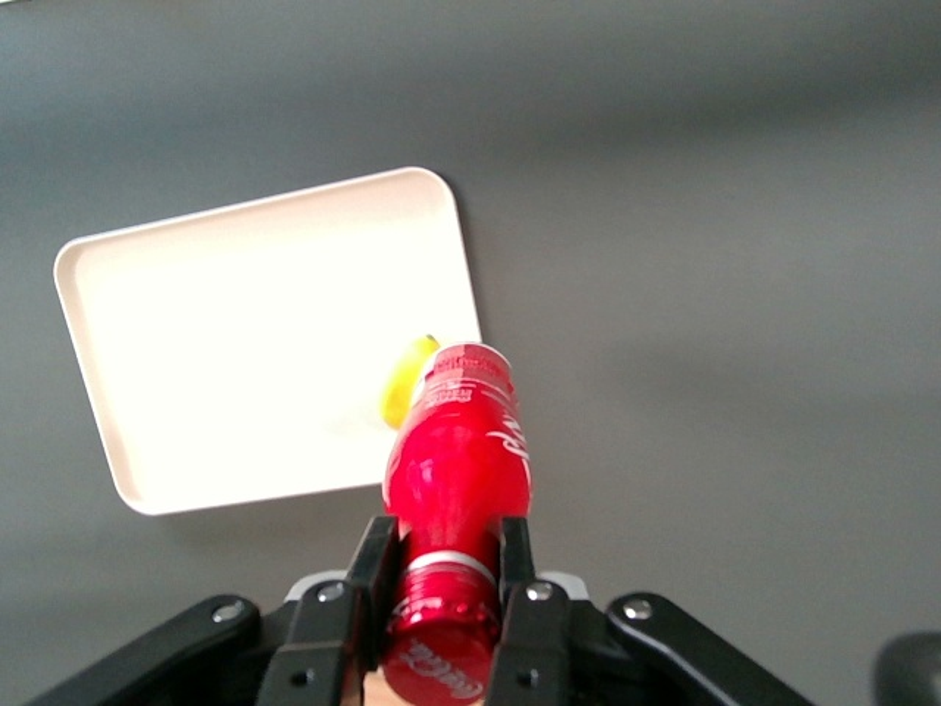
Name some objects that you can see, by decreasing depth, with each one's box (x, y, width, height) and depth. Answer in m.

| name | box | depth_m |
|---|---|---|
| white rectangular tray | [54, 168, 425, 347] | 0.505 |
| yellow fruit | [379, 335, 61, 94] | 0.468 |

